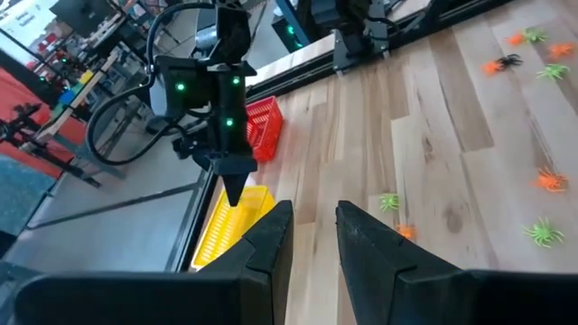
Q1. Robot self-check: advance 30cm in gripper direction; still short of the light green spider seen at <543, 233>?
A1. no

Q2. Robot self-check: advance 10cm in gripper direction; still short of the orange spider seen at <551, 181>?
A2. yes

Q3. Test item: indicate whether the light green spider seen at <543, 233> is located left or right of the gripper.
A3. right

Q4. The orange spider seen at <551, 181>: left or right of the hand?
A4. right

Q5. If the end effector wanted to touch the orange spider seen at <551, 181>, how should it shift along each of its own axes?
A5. 28.5cm to the right / 7.4cm down / 20.8cm forward

